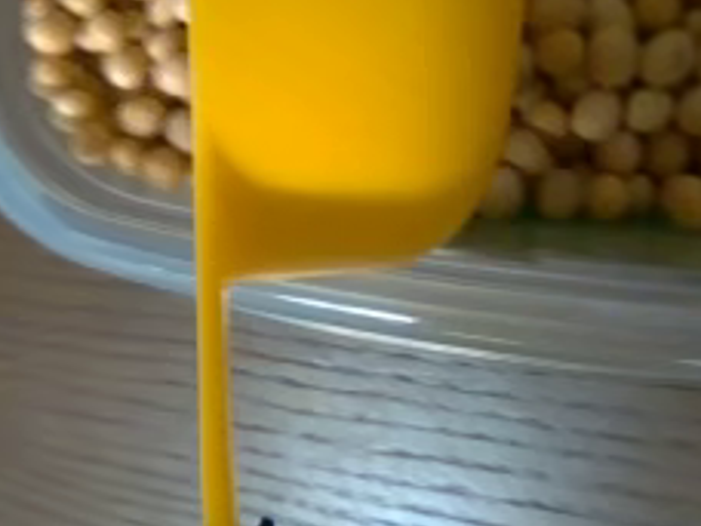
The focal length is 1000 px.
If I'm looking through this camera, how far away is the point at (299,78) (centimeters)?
9.2 centimeters

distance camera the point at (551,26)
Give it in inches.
5.4 inches

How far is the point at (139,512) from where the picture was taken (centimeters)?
23.4 centimeters

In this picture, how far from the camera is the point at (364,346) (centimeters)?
20.6 centimeters

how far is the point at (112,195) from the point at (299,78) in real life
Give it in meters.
0.058 meters

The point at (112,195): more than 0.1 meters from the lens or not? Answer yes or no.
Yes

